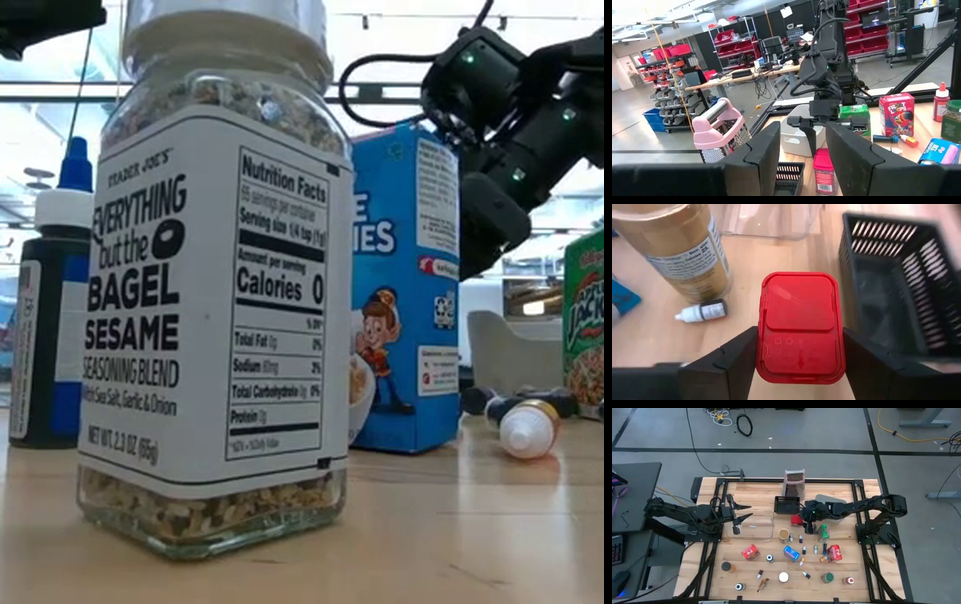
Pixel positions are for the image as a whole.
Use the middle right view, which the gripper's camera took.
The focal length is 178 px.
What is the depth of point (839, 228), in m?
0.264
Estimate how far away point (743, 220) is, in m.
0.248
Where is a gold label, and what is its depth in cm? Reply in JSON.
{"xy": [683, 253], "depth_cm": 11.7}
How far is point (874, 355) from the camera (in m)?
0.069
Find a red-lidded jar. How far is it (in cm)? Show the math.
Pixel: (800, 329)
Edge pixels: (800, 383), (803, 272)
Size in the image = sqrt((803 - 800)^2 + (383 - 272)^2) = 111 px
Actual size ≈ 6.4 cm
Distance from the camera = focal length * actual size / size in the image = 178 * 6.4 / 111 = 10.3 cm
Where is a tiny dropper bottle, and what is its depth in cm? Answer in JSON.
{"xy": [702, 310], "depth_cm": 17.2}
